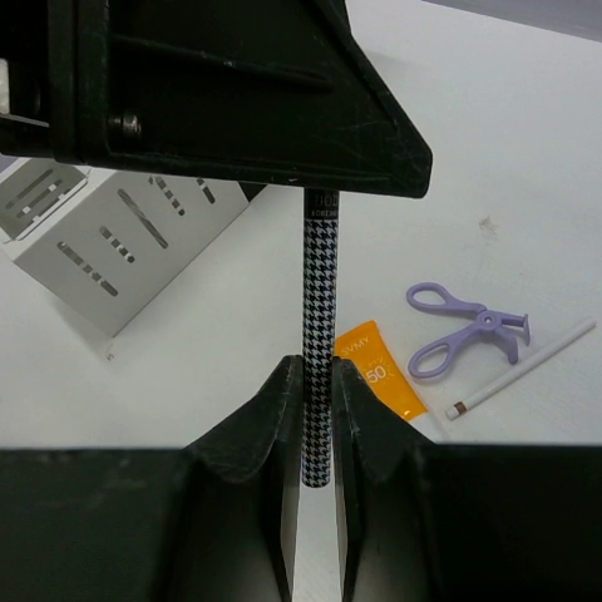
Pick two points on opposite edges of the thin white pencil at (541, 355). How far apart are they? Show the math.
True size ≈ 12.6 cm
Edge pixels: (447, 417), (595, 321)
Size in pixels = √((595 - 447)² + (417 - 321)²) = 176 px
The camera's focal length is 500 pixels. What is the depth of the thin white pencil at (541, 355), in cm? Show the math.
Distance from the camera = focal length · true size / size in pixels = 500 · 12.6 / 176 = 35.8 cm
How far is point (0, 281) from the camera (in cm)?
54.7
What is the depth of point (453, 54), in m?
0.548
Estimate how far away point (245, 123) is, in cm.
11.0
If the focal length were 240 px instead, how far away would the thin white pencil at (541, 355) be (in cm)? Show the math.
Distance from the camera = focal length · true size / size in pixels = 240 · 12.6 / 176 = 17.2 cm
